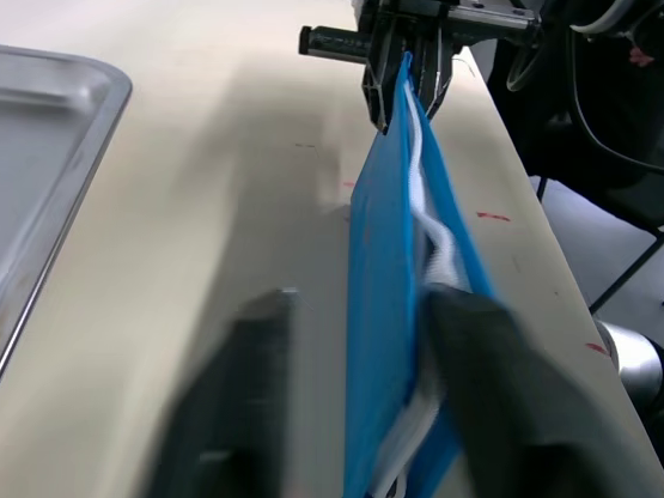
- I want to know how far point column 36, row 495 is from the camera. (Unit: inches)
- Approximately 5.3 in.
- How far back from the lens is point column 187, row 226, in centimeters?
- Roughly 23.2 cm from the viewpoint.
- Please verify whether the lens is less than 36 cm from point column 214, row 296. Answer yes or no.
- yes
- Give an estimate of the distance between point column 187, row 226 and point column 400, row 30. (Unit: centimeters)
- Roughly 14.0 cm.
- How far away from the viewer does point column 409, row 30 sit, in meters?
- Roughly 0.227 m.
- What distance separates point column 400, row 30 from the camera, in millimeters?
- 225 mm or so.
